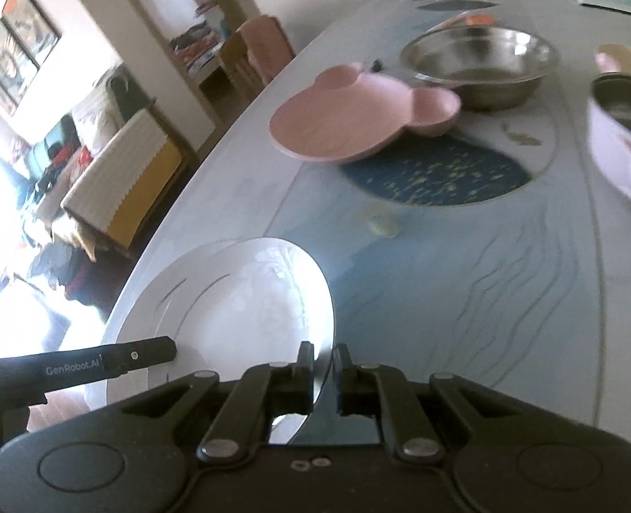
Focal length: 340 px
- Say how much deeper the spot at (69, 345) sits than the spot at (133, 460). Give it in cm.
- 168.8 cm
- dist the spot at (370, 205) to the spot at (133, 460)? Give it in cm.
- 27.9 cm
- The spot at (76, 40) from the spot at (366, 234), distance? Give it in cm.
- 241.8 cm
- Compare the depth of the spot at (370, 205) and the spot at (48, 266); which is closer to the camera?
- the spot at (370, 205)
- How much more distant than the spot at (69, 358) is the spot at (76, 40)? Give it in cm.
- 131.3 cm
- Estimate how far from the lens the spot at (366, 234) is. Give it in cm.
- 28.2 cm
